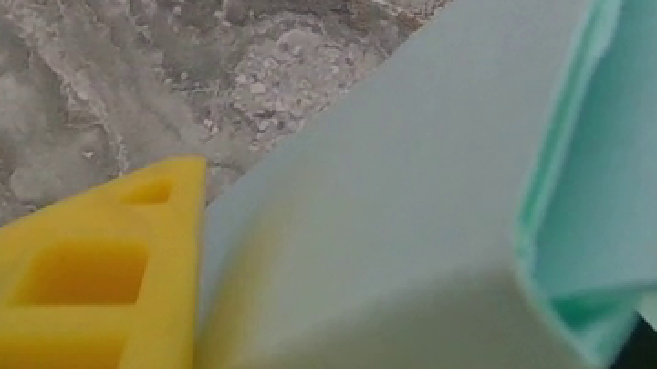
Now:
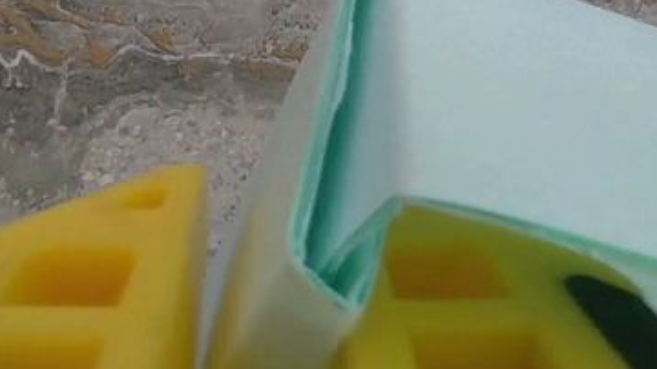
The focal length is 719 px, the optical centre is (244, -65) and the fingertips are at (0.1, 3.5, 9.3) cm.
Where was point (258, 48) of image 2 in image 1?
[426, 10]
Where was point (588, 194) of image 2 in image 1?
out of view
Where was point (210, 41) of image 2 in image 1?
out of view
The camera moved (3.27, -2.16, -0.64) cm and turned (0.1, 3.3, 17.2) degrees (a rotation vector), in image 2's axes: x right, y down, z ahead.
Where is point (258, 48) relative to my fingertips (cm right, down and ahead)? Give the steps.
Same point in image 1: (426, 10)
Lens distortion: small
Without the rotation = (426, 10) rotated by (-0.1, -3.3, -17.2) degrees = (397, -40)
Shift in x = 397 - 258 = 139 px
Pixels from centre = 397 - 244 = 153 px
Depth = (focal length * move right - pixels from centre * move ahead) / shift = (719 * 3.27 - 153 * (-0.64)) / 139 = (2351.13 - (-97.92)) / 139 = 2449.05 / 139 = 17.6 cm
Right of the camera = (x - centre x) * depth / focal length = (258 - 244) * 17.6 / 719 = 0.3 cm
Down from the camera = (y - centre y) * depth / focal length = (48 - (-65)) * 17.6 / 719 = 2.8 cm
Offset = (right, down, depth) - fingertips = (0.3, 2.8, 17.6) - (0.1, 3.5, 9.3) = (0.2, -0.7, 8.3) cm
Is that point where the fingertips would close? no
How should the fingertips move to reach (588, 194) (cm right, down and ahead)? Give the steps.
Same point in image 1: out of view, so can't triangulate
Depth ~ 7.3 cm
Right of the camera = (x - centre x) * depth / focal length = (588 - 244) * 7.3 / 719 = 3.5 cm
Down from the camera = (y - centre y) * depth / focal length = (194 - (-65)) * 7.3 / 719 = 2.6 cm
Offset = (right, down, depth) - fingertips = (3.5, 2.6, 7.3) - (0.1, 3.5, 9.3) = (3.4, -0.9, -2.0) cm
Is that point where the fingertips would close? maybe
